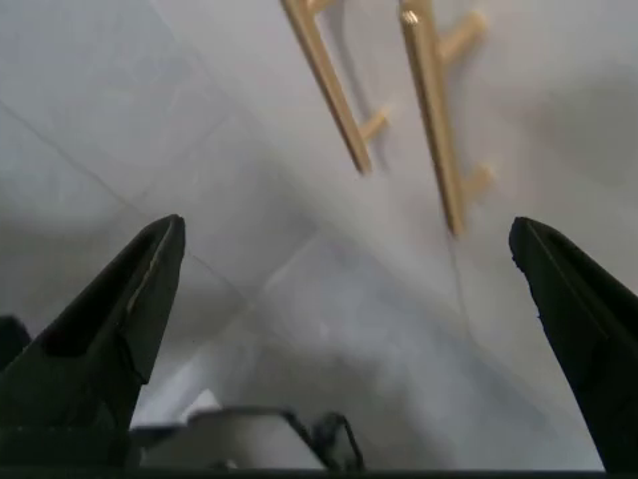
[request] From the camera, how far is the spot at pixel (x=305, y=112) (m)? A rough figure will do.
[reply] 0.41 m or so.
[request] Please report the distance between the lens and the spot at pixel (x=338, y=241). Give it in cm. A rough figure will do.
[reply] 94 cm.
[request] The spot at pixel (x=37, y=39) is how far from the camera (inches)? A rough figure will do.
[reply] Looks like 19 in.
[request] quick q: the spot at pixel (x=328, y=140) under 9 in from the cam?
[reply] nope
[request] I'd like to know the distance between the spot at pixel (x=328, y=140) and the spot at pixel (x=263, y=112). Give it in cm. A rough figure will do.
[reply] I'd say 15 cm.
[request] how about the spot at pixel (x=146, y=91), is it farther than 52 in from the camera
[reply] nope
